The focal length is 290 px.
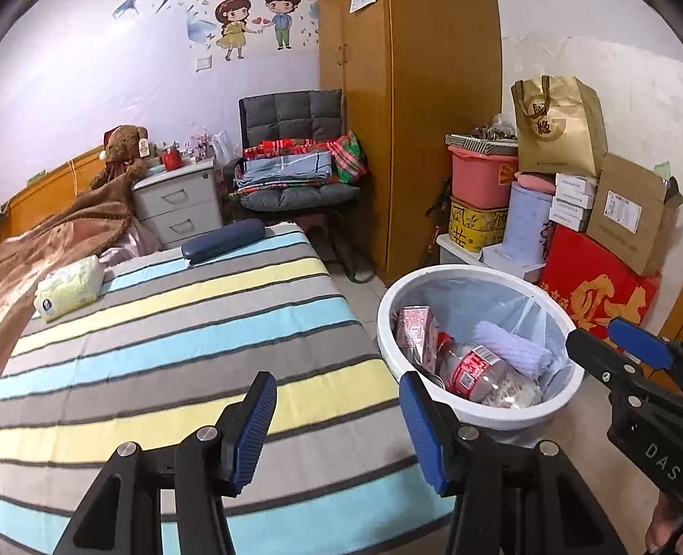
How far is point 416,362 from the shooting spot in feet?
0.900

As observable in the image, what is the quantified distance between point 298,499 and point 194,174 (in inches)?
45.36

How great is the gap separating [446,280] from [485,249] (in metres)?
0.653

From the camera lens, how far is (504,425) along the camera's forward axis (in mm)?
171

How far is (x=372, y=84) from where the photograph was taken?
0.846 meters

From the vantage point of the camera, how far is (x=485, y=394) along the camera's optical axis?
0.800 feet

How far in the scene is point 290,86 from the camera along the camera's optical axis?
1306 mm

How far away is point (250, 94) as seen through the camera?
1254 millimetres

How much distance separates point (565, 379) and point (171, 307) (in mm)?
455

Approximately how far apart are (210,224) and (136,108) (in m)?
0.881

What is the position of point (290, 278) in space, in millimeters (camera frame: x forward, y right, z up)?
(356, -64, -1)

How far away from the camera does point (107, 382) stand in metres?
0.206

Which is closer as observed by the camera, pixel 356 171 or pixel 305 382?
pixel 305 382

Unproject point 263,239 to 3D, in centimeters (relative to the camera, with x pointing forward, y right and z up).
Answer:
(46.5, -12.9, 6.5)

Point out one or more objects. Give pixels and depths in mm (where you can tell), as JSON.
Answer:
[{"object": "dark blue glasses case", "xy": [223, 241]}, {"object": "grey padded chair", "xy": [293, 119], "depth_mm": 1043}, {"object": "brown blanket", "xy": [39, 251]}, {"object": "teddy bear", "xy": [121, 154], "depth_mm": 894}, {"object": "striped bedspread", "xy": [165, 349], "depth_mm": 250}]

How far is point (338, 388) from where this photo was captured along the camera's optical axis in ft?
0.704

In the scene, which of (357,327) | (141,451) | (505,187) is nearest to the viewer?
(141,451)

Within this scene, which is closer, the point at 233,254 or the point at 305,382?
the point at 305,382
